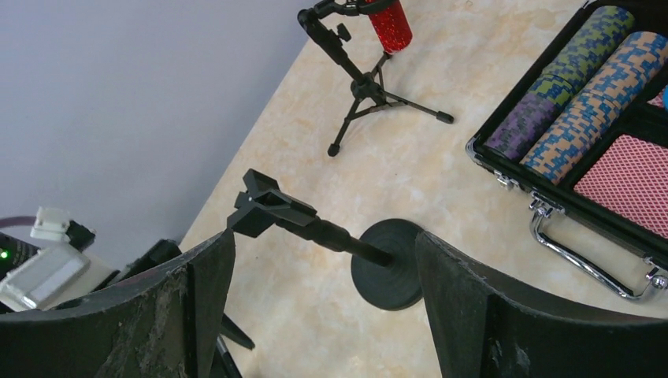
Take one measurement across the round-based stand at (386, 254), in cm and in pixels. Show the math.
True span ~ 10.7 cm
Edges: (386, 309), (387, 220)
Span in pixels = sqrt((387 - 386)**2 + (309 - 220)**2) = 89 px
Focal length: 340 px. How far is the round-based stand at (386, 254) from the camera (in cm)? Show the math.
Depth = focal length * true span / span in pixels = 340 * 10.7 / 89 = 40.9 cm
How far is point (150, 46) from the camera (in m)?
0.618
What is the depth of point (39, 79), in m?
0.545
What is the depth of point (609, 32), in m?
0.319
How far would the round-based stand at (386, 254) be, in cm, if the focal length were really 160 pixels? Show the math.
Depth = focal length * true span / span in pixels = 160 * 10.7 / 89 = 19.2 cm
